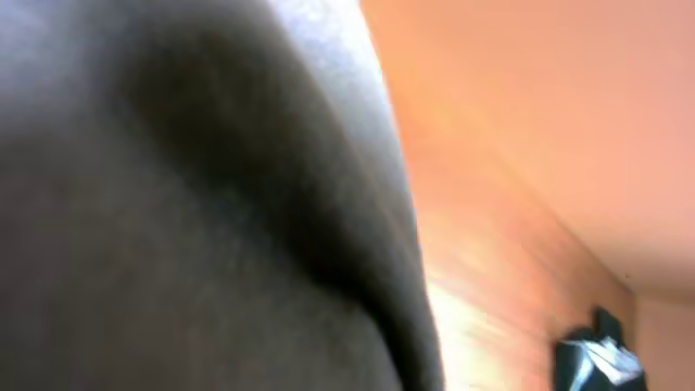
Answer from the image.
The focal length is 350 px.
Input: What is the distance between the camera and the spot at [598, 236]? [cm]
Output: Roughly 68.8 cm.
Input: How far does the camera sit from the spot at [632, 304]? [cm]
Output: That's 92.9 cm.
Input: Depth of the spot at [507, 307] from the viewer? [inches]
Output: It's about 21.5 in away.
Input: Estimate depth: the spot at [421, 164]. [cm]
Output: Roughly 45.0 cm.
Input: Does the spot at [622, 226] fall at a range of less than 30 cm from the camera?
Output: No.
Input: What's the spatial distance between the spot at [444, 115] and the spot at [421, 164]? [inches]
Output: I get 3.5 in.
